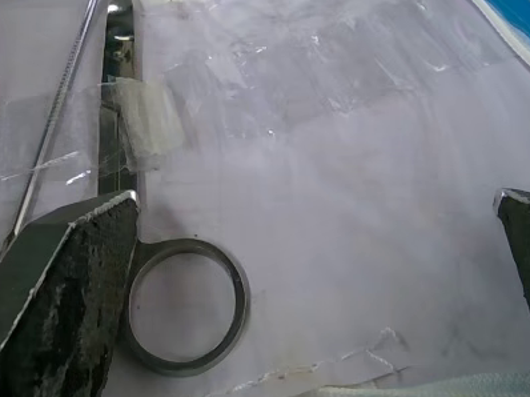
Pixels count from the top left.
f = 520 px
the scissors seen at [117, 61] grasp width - 2 cm
